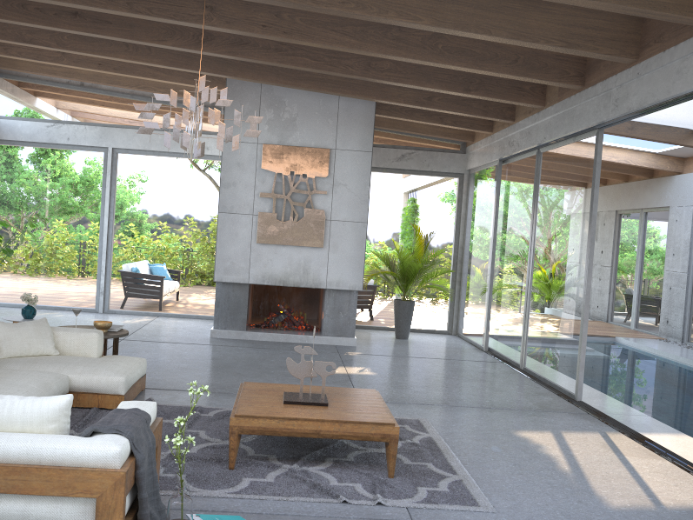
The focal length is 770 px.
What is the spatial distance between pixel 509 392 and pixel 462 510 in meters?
3.84

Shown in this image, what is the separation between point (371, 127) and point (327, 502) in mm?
7047

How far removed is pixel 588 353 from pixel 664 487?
7321mm

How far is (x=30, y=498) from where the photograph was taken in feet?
10.7

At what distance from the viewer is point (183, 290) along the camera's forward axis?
1256cm

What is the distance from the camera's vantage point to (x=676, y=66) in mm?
5974

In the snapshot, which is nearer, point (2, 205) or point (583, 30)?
point (583, 30)

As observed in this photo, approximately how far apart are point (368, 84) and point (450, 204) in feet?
11.6

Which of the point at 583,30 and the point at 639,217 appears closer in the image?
the point at 583,30

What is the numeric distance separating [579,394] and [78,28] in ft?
21.7

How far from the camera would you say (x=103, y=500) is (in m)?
3.25

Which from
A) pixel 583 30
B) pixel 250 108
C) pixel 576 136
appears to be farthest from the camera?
pixel 250 108

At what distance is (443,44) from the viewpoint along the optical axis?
763 cm

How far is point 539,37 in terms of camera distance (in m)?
6.51

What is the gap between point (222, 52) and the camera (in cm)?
862

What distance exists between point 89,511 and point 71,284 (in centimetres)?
977

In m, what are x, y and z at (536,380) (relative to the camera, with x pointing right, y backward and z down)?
(2.17, -8.85, 1.38)

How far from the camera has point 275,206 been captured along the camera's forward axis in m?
10.5

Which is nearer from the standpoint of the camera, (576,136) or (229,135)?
(229,135)

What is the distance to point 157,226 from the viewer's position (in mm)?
12491

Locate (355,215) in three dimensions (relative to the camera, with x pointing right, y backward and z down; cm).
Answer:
(12, -1058, -61)

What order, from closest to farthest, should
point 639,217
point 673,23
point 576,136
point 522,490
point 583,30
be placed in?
point 522,490 → point 673,23 → point 583,30 → point 576,136 → point 639,217

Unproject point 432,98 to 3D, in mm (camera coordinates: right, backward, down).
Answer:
(1108, -9999, -2080)
